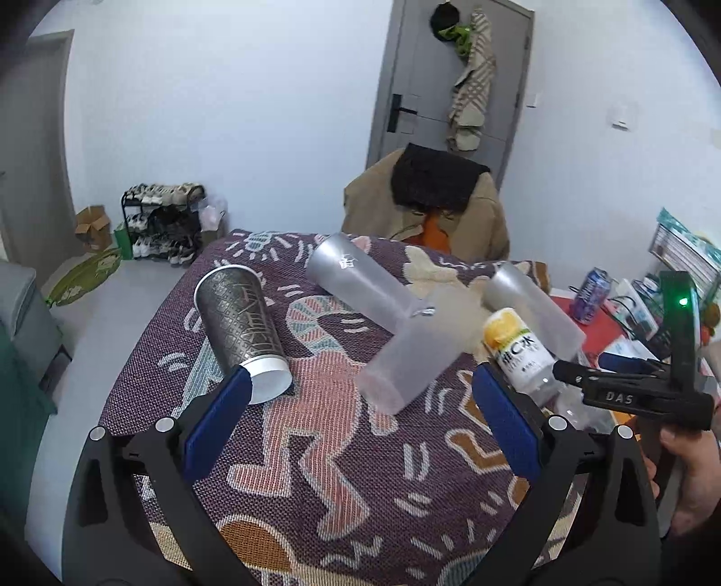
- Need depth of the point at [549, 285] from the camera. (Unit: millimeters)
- 475 millimeters.
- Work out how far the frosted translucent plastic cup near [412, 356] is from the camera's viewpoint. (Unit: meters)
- 0.266 meters.
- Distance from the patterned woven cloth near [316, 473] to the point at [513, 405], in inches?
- 7.8 inches.
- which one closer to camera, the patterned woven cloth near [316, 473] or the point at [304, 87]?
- The patterned woven cloth near [316, 473].
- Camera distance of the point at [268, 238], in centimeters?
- 44.9 centimeters.
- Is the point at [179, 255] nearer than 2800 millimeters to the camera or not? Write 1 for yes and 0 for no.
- 1
